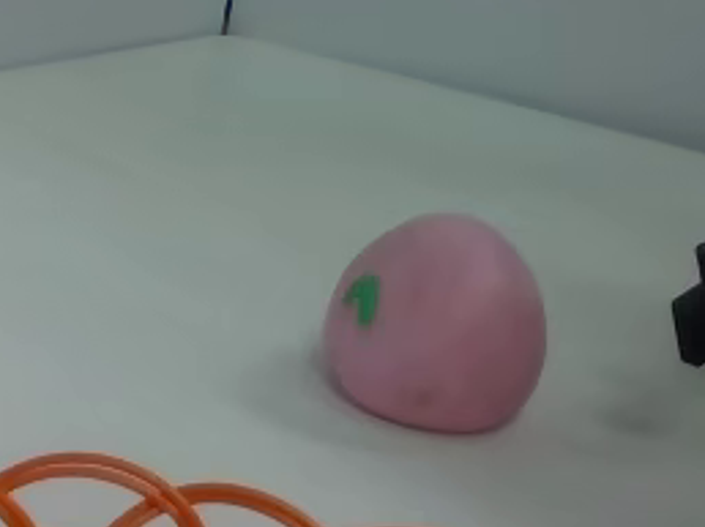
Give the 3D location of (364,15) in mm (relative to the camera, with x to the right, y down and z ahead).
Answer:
(7, -130, 865)

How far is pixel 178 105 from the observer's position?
28.88 inches

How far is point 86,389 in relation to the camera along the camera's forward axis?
42.6 centimetres

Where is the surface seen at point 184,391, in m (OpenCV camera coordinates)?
(-0.044, 0.034, 0.437)

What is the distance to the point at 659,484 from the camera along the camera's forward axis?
1.448 ft

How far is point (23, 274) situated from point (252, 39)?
1.364 feet

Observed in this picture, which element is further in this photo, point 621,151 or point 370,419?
point 621,151

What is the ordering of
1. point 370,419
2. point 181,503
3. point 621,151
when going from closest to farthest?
point 181,503 → point 370,419 → point 621,151

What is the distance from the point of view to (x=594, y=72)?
835 millimetres

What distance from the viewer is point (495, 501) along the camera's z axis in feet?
1.358

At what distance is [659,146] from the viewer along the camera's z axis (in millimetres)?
832

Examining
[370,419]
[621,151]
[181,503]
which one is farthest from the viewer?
[621,151]

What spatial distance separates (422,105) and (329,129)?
9.7 centimetres

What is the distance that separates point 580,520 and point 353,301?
3.14 inches

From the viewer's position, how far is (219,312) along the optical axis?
49.6 cm

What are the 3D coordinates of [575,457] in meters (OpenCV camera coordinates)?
(0.058, 0.050, 0.449)

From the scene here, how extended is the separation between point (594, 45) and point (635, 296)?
0.876ft

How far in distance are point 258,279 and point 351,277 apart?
0.086 metres

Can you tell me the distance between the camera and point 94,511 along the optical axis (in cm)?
36.6

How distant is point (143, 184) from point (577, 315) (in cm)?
16.3

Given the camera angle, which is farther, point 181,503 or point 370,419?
point 370,419

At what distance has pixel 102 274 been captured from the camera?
1.672 ft
